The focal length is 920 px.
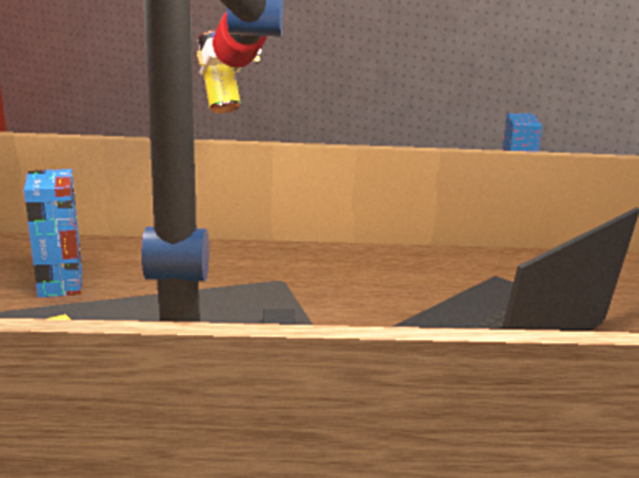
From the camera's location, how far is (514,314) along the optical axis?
1.234m

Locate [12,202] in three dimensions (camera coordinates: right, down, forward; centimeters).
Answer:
(-57.4, -6.5, 178.9)

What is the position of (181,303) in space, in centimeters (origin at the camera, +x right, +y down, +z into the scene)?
(-18.3, 8.6, 124.1)

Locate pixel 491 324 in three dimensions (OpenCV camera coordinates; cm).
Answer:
(27.7, 13.7, 146.7)

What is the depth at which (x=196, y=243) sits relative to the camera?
1210 millimetres

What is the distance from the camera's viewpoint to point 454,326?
4.787 feet

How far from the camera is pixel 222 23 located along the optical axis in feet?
4.802

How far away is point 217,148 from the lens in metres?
1.743

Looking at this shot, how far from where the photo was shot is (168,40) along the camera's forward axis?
1.135m

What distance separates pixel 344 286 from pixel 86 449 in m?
0.892

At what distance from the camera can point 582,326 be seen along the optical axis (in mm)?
1436

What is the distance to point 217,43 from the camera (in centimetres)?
149.8

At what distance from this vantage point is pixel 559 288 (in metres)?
1.306

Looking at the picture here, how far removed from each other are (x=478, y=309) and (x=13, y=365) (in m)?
0.934
